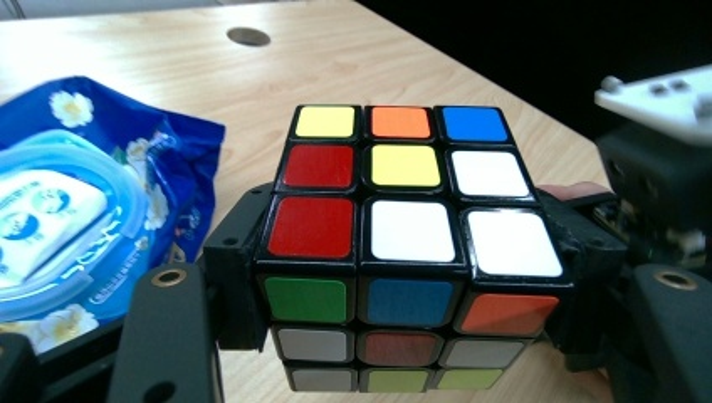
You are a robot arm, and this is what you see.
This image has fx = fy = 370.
camera depth of point column 400, row 84: 0.430 meters
distance from camera to point column 126, row 148: 0.215 meters
point column 504, row 104 z distance from camera: 0.460 meters
closer: point column 487, row 165 or point column 160, row 27: Point column 487, row 165
point column 460, row 180 camera distance: 0.086 meters
point column 160, row 27 distance from point column 126, row 148: 0.243 meters
depth of point column 219, row 257: 0.071 meters
